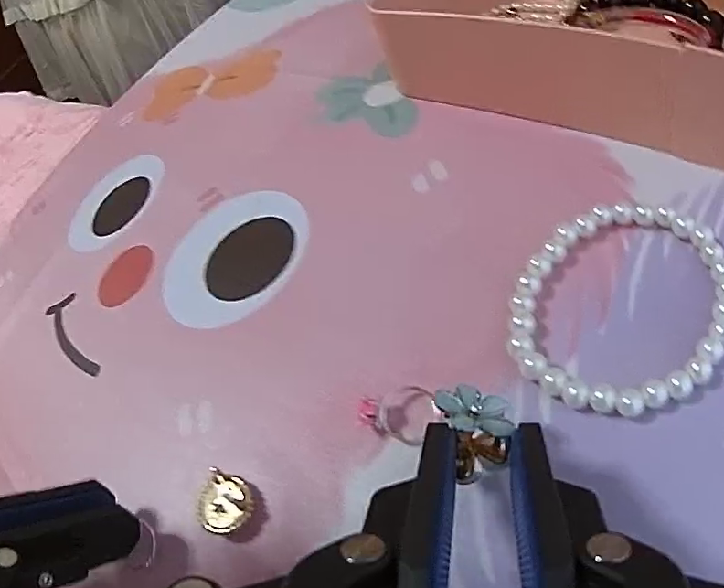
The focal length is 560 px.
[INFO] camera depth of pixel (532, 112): 212 mm
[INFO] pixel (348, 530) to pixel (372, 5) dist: 210 mm
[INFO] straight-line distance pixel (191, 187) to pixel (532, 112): 166 mm
